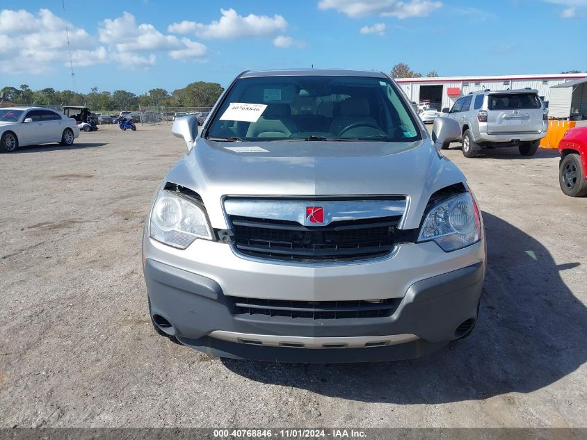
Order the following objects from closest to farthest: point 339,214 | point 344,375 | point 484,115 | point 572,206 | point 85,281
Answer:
point 339,214
point 344,375
point 85,281
point 572,206
point 484,115

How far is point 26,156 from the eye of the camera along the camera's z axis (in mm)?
15126

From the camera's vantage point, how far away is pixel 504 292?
13.6ft

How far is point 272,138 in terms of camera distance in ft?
11.7

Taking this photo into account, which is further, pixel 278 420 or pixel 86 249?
pixel 86 249

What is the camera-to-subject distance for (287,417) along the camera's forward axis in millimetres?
2535

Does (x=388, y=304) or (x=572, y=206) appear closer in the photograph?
(x=388, y=304)

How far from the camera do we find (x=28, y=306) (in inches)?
148

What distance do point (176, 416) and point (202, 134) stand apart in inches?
81.3

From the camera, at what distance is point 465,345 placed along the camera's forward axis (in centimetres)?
327

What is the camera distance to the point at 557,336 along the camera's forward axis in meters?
3.37

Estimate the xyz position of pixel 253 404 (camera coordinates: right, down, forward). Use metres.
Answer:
(-0.22, 1.00, 2.64)

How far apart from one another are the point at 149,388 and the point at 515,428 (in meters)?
1.96

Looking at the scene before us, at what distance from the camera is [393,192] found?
250 cm

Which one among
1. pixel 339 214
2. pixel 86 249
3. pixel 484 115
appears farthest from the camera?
pixel 484 115

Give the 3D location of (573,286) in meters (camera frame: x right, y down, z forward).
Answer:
(2.46, 0.58, 4.26)

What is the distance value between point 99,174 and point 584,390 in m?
10.5

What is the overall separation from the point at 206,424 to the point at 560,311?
286 centimetres

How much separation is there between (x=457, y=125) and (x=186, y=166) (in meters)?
2.33

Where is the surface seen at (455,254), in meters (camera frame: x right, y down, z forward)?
(0.84, 0.18, 2.52)

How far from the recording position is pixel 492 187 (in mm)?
9097

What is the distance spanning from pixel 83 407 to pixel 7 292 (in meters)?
1.95

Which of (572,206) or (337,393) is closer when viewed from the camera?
(337,393)
